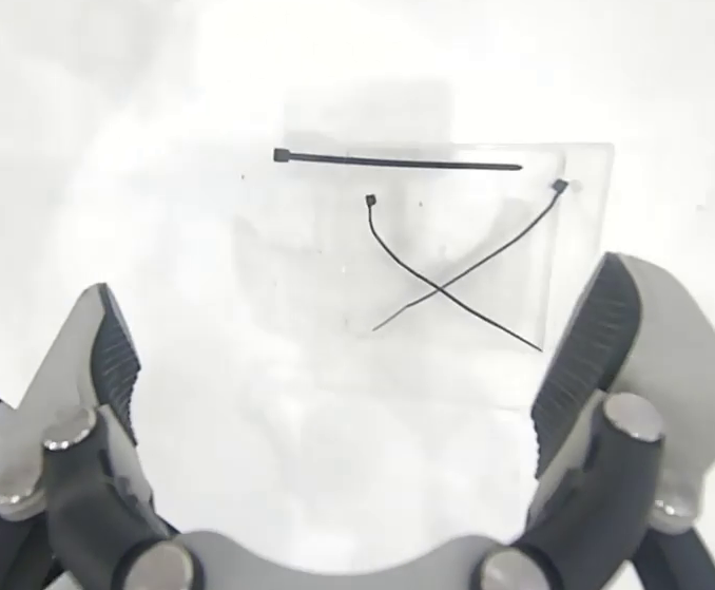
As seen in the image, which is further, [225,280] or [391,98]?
[225,280]

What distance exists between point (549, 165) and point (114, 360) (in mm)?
165

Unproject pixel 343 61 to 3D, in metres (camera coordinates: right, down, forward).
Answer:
(-0.006, -0.095, 0.182)

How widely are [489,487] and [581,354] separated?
0.527ft

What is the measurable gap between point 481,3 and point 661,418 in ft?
0.517

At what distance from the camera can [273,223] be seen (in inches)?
8.20

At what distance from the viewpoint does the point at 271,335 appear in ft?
0.741

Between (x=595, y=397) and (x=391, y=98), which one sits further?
(x=391, y=98)

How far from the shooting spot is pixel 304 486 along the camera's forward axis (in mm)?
250

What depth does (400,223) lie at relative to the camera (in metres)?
0.199

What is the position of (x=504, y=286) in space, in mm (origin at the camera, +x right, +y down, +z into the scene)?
(61, -5, 200)

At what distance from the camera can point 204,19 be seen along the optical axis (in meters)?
0.185

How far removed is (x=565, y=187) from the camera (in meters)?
0.183

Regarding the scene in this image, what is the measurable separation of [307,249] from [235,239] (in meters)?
0.035

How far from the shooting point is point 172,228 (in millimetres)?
218

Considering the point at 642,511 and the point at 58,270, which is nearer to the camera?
the point at 642,511

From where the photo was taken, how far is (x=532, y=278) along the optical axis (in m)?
0.197
